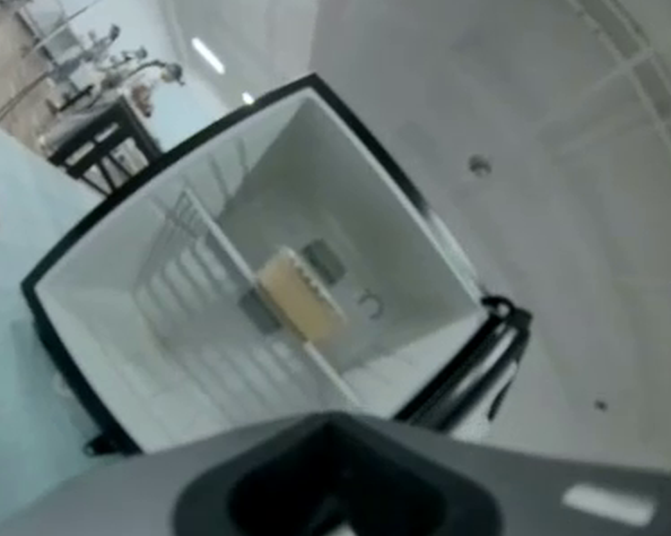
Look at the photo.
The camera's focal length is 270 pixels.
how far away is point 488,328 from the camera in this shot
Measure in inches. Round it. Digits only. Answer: 12
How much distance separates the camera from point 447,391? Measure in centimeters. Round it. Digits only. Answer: 27
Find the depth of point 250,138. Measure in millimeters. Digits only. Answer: 315
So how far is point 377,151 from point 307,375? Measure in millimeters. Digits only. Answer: 382
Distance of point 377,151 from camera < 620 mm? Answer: Yep
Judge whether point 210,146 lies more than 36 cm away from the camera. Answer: Nope
